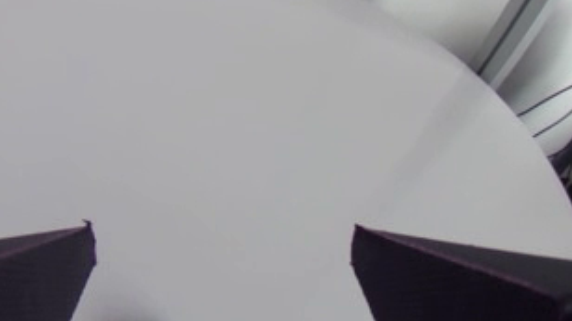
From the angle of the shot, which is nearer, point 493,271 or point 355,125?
point 493,271

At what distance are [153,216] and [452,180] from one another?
13.81 inches

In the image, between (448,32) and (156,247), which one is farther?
(448,32)

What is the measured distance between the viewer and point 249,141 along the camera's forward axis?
439 mm

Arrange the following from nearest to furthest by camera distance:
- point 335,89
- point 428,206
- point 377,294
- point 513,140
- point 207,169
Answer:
point 377,294 → point 207,169 → point 428,206 → point 335,89 → point 513,140

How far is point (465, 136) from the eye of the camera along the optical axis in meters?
0.558

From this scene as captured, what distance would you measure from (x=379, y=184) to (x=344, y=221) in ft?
0.230

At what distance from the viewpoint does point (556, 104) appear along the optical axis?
3.707 ft

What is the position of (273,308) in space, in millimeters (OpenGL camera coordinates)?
(-8, -125, -340)

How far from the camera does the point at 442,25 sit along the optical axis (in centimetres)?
88.2

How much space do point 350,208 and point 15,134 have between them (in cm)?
34.4

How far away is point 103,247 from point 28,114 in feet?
0.559

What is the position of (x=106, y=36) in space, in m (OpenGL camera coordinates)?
(-0.219, 0.153, -0.472)

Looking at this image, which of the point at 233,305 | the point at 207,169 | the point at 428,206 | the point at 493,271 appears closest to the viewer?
the point at 493,271

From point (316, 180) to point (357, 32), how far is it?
30.6 centimetres

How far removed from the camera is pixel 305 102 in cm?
49.9

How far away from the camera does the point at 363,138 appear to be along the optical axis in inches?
19.38

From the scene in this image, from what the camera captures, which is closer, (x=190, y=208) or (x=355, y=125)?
(x=190, y=208)

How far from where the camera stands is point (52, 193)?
0.336m

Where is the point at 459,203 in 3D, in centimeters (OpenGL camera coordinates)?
(21.0, -5.3, -47.8)

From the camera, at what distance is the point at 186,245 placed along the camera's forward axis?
1.151ft

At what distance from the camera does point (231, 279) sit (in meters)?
0.345

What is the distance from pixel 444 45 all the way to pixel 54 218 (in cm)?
89.7
